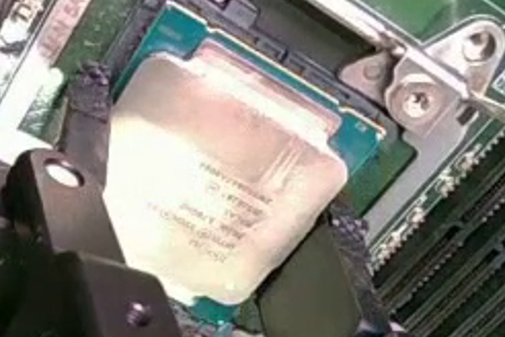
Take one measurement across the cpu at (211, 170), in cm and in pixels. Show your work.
Physical size ≈ 4.1 cm
Edges: (111, 109), (307, 229)
Apparent size = √((307 − 111)² + (229 − 109)²) = 230 px
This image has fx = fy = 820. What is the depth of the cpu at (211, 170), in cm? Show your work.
Depth = focal length × physical size / apparent size = 820 × 4.1 / 230 = 14.6 cm
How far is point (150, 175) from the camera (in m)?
0.145
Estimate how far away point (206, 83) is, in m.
0.135
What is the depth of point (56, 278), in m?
0.090
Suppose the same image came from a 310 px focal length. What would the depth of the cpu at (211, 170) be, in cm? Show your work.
Depth = focal length × physical size / apparent size = 310 × 4.1 / 230 = 5.5 cm
